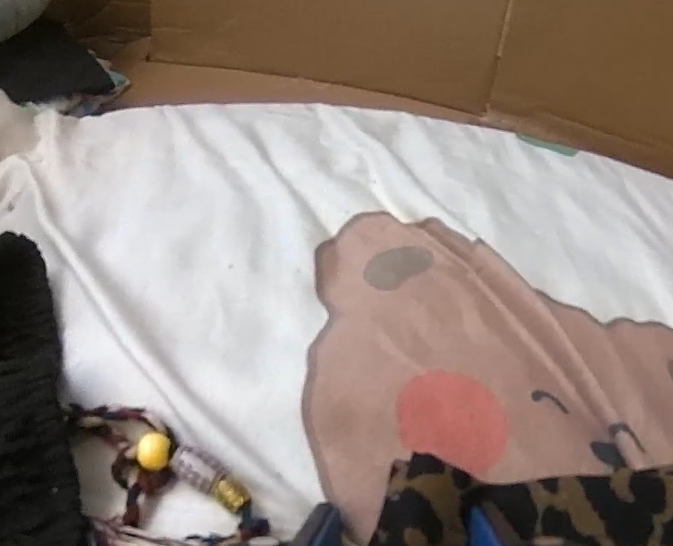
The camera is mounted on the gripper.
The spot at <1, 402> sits 5.2 inches from the camera.
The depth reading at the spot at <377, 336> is 7.5 inches.
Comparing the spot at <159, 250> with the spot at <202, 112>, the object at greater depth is the spot at <202, 112>.
